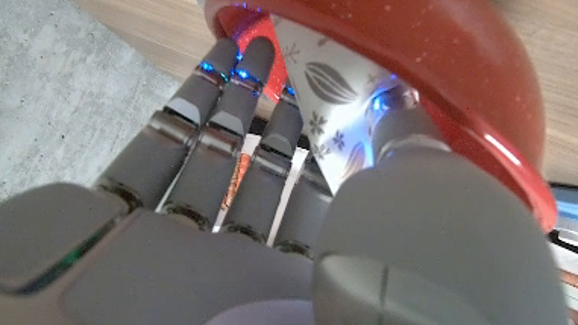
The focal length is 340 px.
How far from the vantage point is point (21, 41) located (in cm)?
37.3

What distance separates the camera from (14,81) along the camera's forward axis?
0.382 metres

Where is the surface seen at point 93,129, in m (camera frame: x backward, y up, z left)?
(-0.533, 0.048, 0.303)

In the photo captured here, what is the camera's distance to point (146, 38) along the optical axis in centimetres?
44.4

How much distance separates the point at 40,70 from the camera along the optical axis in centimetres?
40.7

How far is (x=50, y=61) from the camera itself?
0.417 m

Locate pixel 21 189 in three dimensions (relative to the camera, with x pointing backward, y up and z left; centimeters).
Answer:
(-44.5, -3.1, 34.2)

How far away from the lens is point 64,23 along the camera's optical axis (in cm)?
41.3

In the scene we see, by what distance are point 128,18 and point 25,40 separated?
0.110 meters

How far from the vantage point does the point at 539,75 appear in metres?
0.170

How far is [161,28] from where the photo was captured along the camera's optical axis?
365 millimetres

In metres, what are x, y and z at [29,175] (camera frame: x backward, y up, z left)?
(-0.449, -0.015, 0.335)

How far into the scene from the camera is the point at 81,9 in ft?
1.411
